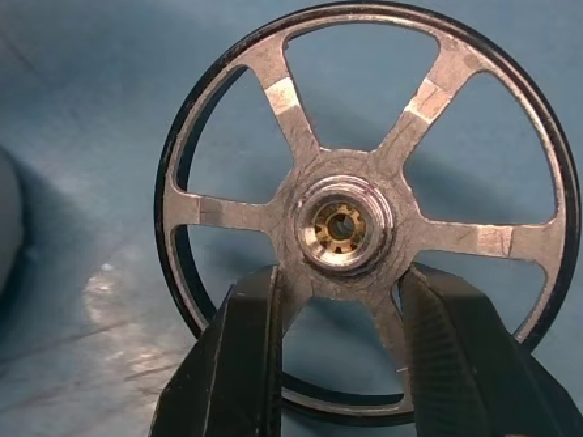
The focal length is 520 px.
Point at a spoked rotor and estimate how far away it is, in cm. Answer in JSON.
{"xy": [367, 211], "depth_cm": 9.3}
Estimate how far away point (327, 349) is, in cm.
12.8
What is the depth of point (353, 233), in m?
0.09
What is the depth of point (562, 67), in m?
0.18
